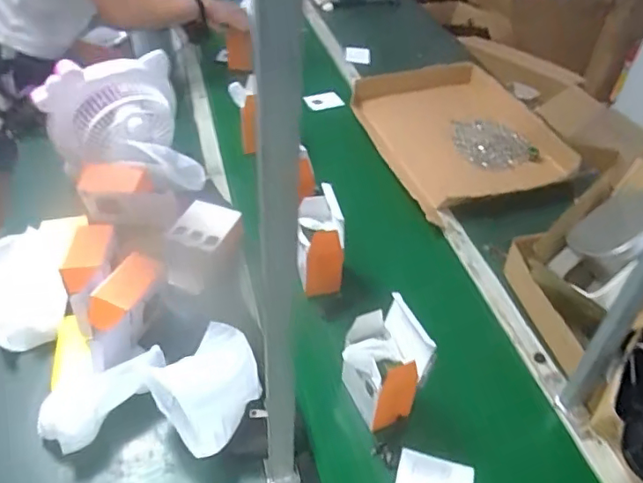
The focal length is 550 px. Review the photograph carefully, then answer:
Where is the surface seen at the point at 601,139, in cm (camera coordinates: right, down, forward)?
(100.8, -36.7, 199.3)

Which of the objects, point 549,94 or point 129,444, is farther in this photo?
point 549,94

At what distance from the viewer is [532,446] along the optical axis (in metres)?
0.838

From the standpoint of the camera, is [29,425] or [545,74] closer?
[29,425]

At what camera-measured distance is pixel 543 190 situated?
110.6cm

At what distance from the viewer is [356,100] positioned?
137.4 centimetres

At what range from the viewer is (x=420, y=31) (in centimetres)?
178.0

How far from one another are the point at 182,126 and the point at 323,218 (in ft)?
1.379

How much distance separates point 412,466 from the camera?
2.456ft

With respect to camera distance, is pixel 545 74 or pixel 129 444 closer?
pixel 129 444

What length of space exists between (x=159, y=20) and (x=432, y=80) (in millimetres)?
695

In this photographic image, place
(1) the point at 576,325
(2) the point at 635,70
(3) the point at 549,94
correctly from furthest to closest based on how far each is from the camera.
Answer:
(2) the point at 635,70, (3) the point at 549,94, (1) the point at 576,325

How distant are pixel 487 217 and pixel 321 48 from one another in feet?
1.791

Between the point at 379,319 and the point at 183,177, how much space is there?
1.725 feet

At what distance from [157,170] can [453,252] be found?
575mm

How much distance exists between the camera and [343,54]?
5.039 feet

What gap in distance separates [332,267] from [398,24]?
42.61 inches

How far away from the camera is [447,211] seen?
43.86 inches

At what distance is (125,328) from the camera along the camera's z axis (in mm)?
767

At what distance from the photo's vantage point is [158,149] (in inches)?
41.06

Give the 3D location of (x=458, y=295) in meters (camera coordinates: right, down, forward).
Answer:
(0.244, 0.097, 0.987)

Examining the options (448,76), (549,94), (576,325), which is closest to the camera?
(576,325)

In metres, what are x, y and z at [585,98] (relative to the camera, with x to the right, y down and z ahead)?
(0.956, -0.519, 2.005)
